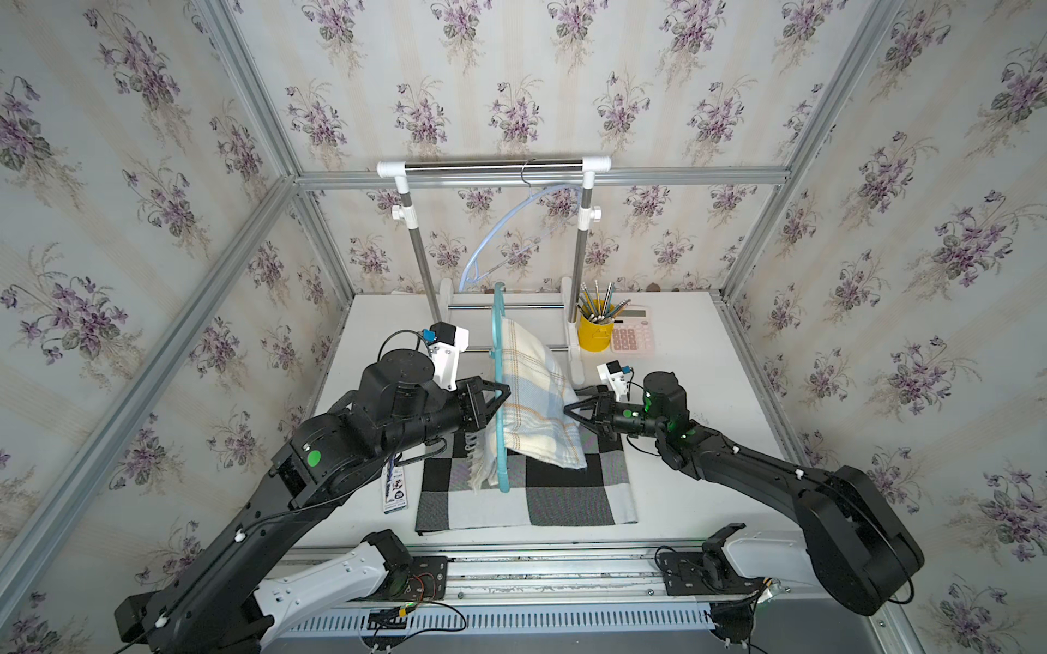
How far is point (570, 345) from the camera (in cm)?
106.0
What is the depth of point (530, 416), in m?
0.68
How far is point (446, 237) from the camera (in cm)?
113.4
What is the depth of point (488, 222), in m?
1.09
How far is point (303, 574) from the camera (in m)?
0.53
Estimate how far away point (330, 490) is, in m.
0.38
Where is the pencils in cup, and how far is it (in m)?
(596, 309), 1.065 m
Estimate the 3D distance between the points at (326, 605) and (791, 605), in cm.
79.2
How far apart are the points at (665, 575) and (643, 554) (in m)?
0.05
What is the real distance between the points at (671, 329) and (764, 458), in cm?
62.5
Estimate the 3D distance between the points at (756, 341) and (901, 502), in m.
0.52
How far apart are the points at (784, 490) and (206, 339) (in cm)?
94.1
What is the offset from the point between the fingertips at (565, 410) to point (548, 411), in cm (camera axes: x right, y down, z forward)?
-3.6, -0.8, -5.2
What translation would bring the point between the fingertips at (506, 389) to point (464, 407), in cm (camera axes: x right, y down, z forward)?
-4.8, 0.9, -9.0
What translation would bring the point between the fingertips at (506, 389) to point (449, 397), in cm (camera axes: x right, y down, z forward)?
-6.8, -0.4, -9.0
